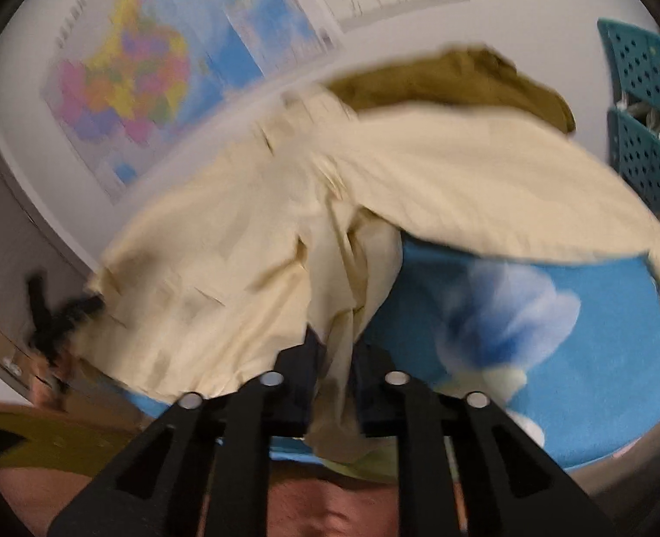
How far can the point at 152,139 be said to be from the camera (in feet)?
1.679

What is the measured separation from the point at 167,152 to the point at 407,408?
72.7 centimetres

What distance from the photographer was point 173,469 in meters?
0.041

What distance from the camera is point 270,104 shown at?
1.396 feet

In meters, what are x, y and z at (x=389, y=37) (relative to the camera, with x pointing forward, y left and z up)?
(0.290, -0.091, 0.355)

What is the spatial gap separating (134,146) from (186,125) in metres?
0.215

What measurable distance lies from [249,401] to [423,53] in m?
0.467

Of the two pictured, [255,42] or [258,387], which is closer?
[258,387]

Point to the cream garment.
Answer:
[225,259]

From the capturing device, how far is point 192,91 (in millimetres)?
412

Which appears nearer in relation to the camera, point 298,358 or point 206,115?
point 298,358

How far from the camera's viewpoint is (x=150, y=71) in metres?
0.361

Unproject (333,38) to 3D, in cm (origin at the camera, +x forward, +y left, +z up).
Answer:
(31.0, -0.5, 36.5)

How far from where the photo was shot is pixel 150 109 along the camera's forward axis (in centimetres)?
44.1

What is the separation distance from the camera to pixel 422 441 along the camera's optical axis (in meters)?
0.053

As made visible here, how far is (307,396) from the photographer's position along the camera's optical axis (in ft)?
0.240

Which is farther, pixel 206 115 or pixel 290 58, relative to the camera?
pixel 206 115

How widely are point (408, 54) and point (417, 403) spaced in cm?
45.2
